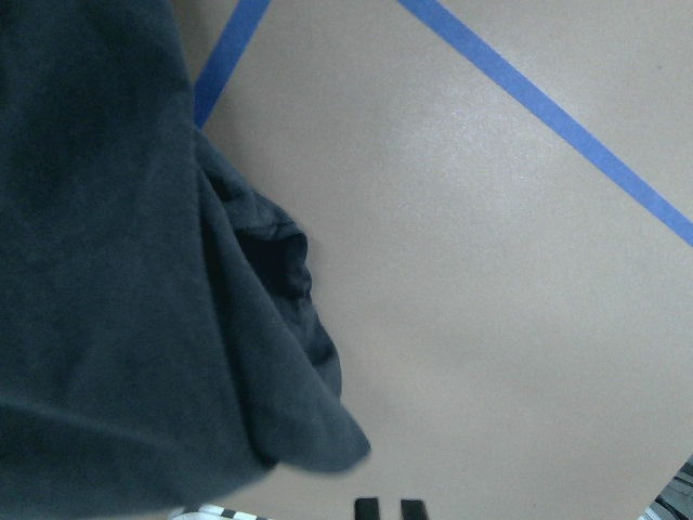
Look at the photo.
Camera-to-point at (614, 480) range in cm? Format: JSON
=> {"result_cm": 34.6}
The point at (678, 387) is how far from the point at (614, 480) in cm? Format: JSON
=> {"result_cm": 7.8}
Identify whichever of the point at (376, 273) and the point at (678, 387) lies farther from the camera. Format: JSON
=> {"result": "point at (678, 387)"}
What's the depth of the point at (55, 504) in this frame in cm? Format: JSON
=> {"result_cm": 19.0}
